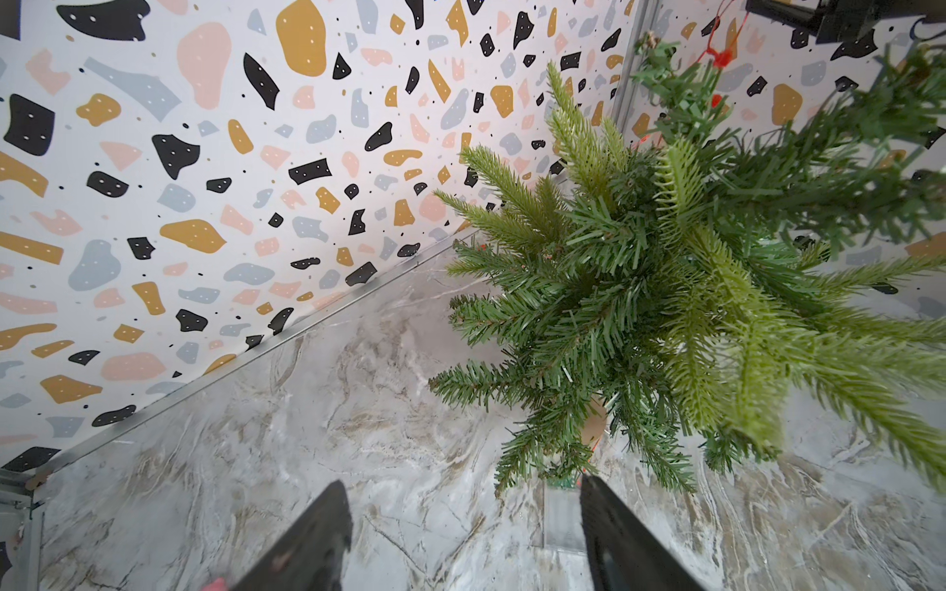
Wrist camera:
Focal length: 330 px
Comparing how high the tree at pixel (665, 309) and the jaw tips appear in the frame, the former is higher.
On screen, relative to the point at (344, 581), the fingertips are higher.
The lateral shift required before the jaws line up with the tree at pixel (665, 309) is 11.1 cm right.
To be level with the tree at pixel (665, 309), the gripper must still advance 10.3 cm.
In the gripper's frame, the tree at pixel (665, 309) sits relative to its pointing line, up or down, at 0.4 cm up.
